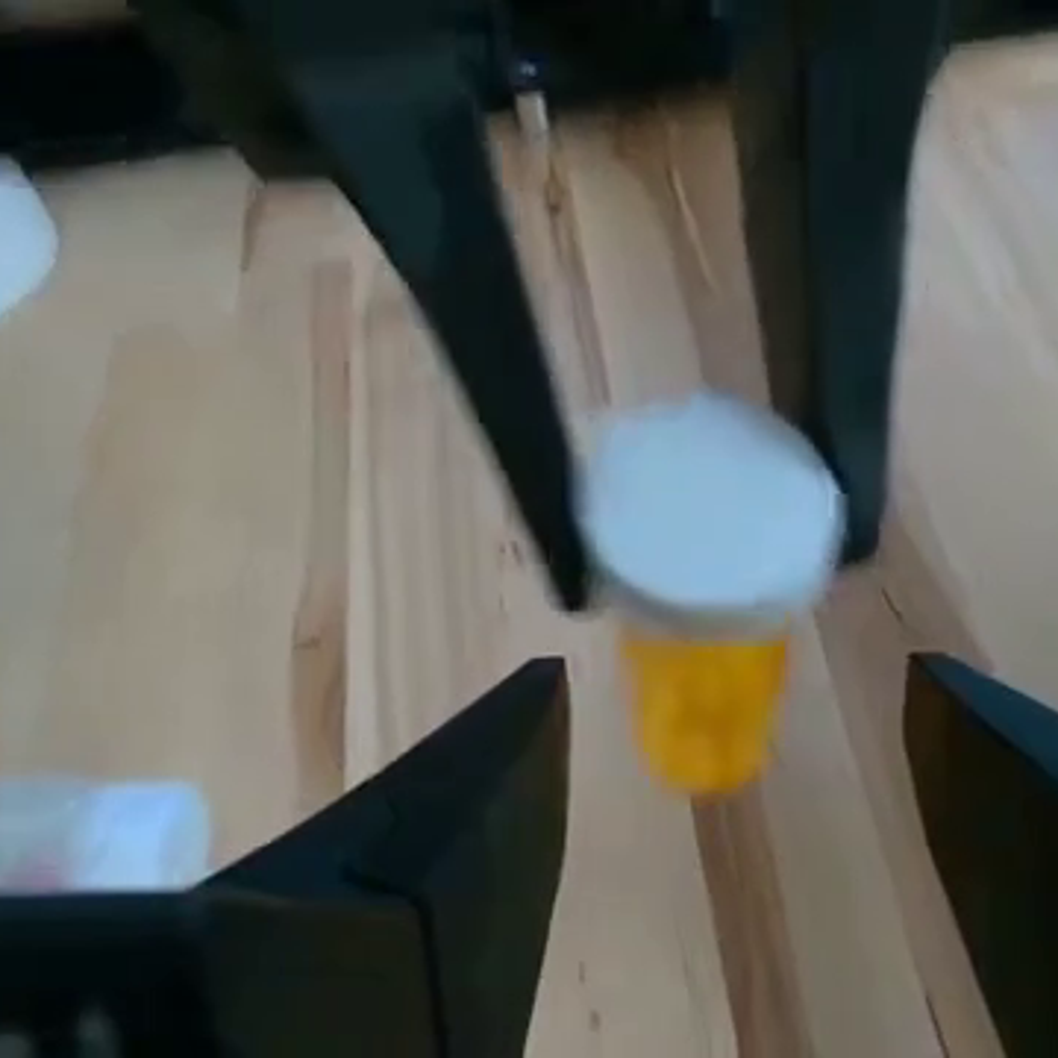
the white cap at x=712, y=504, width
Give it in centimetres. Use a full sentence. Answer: To grasp the white cap at x=712, y=504, the gripper must open about 2.6 centimetres.
